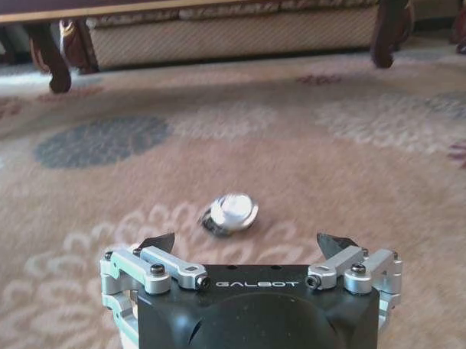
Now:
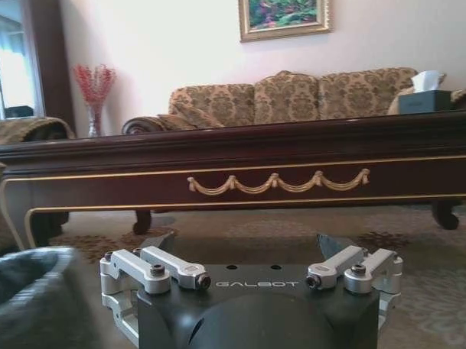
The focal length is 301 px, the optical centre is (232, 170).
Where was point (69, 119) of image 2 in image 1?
out of view
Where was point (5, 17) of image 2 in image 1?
out of view
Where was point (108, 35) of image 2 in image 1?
out of view
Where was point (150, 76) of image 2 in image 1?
out of view
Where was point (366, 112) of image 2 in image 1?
out of view
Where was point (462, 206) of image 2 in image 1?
[399, 52]
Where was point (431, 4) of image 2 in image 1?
out of view
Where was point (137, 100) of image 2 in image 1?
out of view
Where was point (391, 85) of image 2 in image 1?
out of view
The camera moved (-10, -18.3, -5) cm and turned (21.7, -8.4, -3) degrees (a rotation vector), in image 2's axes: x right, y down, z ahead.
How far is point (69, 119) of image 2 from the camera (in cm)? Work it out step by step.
Match in image 1: out of view, so can't triangulate
Depth ≈ 301.1 cm
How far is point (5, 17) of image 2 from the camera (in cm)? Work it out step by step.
Match in image 1: out of view, so can't triangulate
Depth ≈ 271.2 cm
